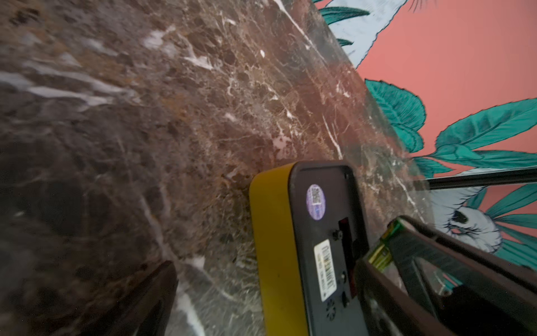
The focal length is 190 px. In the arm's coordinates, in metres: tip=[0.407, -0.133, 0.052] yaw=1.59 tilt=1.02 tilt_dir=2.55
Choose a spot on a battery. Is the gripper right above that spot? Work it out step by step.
Battery: at (383, 247)
Where the gripper would land: (225, 260)
Error right in the picture ~ 0.080 m
Error up in the picture ~ 0.006 m
Picture right, in the arm's axes = (cos(yaw), sin(yaw)) = (cos(1.59), sin(1.59)) = (-0.019, 1.000)
Picture up, in the arm's axes = (-sin(yaw), cos(yaw)) = (-1.000, -0.019)
Move = error right * picture right + error up * picture up = 0.080 * (-0.019, 1.000) + 0.006 * (-1.000, -0.019) = (-0.008, 0.080) m
Target = tip + move = (0.407, -0.133) + (-0.008, 0.080) = (0.399, -0.053) m
Length of the move = sqrt((-0.008)**2 + 0.080**2) = 0.080 m
Lined up (within 0.02 m)? 0.080 >= 0.02, so no
